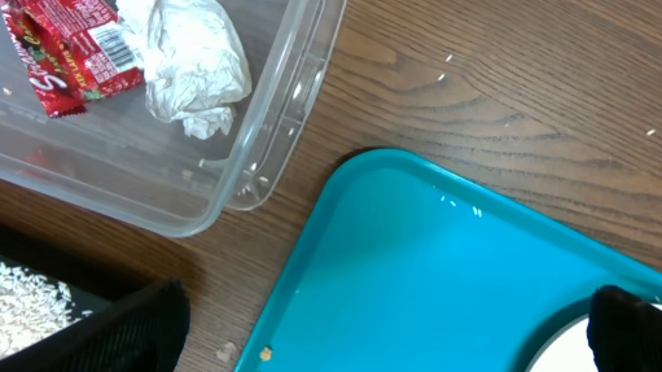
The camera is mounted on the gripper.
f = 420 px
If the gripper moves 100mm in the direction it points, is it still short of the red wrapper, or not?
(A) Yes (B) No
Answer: A
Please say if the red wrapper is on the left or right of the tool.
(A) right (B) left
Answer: B
